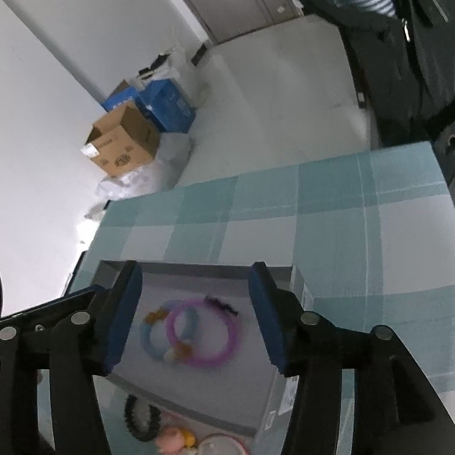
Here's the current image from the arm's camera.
The box at <121, 142> measures 291 mm across.
